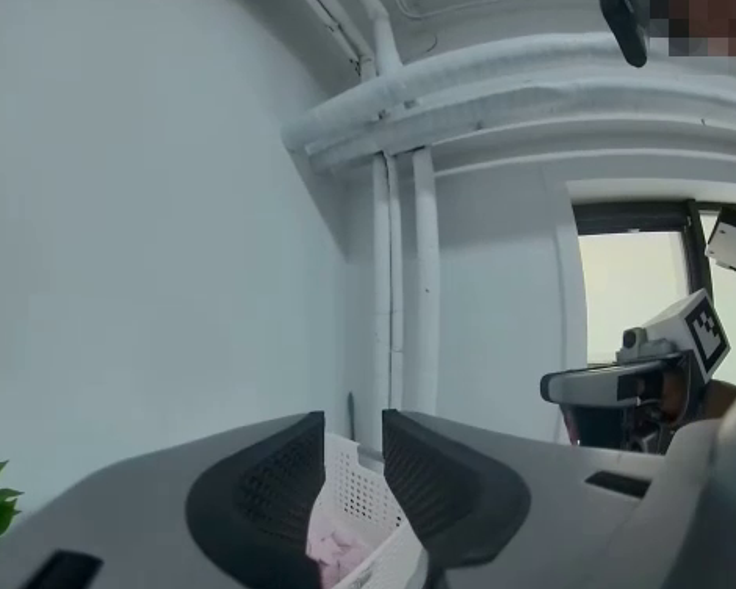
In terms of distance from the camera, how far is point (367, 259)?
1.26 metres

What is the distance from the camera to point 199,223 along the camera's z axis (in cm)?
57.5

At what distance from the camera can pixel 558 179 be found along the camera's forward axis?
86.3 centimetres

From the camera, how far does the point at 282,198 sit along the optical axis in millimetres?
889

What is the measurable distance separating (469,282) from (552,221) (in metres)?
0.47

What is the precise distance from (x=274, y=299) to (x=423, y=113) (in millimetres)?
936

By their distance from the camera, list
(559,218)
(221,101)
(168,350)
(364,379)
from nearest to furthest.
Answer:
(168,350), (221,101), (559,218), (364,379)

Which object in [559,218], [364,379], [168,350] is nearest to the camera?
[168,350]

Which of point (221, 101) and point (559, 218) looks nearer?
point (221, 101)

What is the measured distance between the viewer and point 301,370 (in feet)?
3.03

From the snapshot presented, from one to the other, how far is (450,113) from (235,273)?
0.98 metres

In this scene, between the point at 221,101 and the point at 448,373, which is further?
the point at 448,373

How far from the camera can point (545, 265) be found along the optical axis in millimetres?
880

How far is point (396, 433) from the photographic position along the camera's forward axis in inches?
3.78

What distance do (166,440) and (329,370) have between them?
2.432 ft

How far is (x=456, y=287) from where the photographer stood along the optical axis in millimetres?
1046

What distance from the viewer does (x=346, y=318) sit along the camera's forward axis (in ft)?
4.17

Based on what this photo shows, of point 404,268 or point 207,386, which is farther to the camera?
point 404,268

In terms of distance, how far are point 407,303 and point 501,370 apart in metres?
0.51

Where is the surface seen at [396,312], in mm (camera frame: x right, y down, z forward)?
(115, 72, 931)

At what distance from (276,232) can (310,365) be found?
57.2 cm

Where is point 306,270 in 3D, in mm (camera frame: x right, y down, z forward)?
(-268, -106, 999)

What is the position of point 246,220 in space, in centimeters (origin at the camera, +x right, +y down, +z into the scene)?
(-41.2, -25.6, 72.8)
